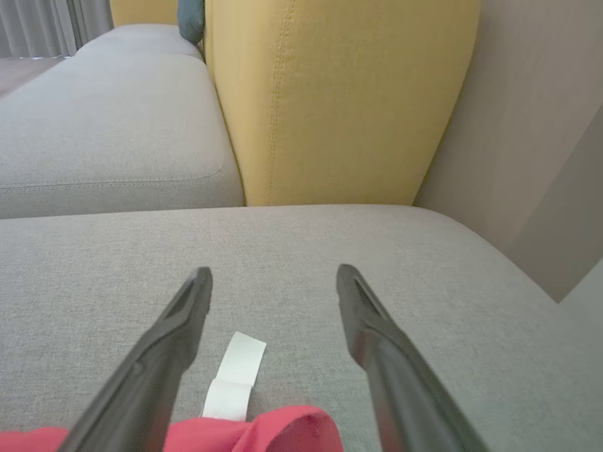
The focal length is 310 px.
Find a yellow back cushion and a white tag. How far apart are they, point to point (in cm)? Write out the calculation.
Yellow back cushion: pixel (338, 94), depth ≈ 41.2 cm
White tag: pixel (239, 371), depth ≈ 20.6 cm
Offset across the image ≈ 31.1 cm
Depth offset = 41.2 − 20.6 = 20.6 cm
Straight-line distance = √(offset across the image² + depth offset²) = √(31.1² + 20.6²) = 37.3 cm
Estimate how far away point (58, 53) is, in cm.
284.9
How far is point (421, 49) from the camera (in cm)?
39.4
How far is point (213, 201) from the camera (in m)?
0.543
